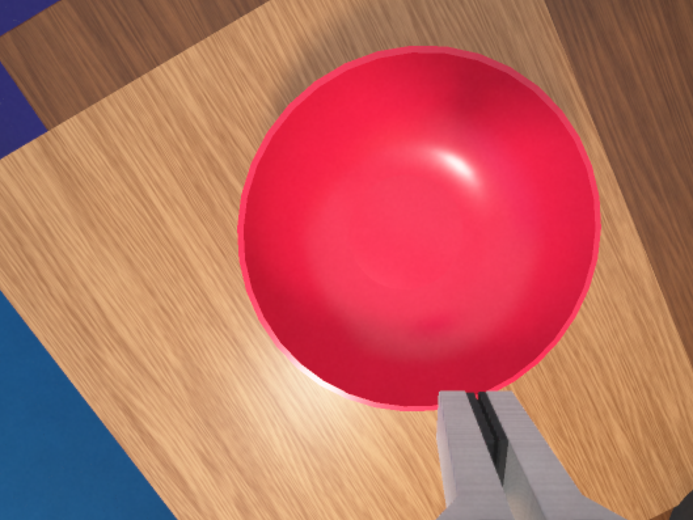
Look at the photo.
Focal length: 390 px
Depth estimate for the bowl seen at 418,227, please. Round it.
roughly 10 inches
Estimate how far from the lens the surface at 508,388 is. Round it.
roughly 11 inches
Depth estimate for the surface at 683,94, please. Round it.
roughly 10 inches
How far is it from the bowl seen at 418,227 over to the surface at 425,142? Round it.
roughly 2 inches
